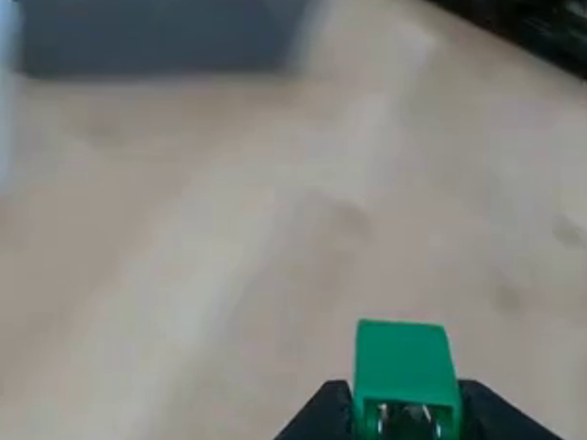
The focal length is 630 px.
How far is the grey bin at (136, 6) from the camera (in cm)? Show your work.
True size: about 15.3 cm
Opposite edges: (20, 9), (306, 9)
Size in pixels = 306 - 20 = 286 px
Depth = focal length * true size / size in pixels = 630 * 15.3 / 286 = 33.7 cm
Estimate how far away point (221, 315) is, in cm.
28.3
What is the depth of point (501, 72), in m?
0.505
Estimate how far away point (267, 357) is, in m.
0.277
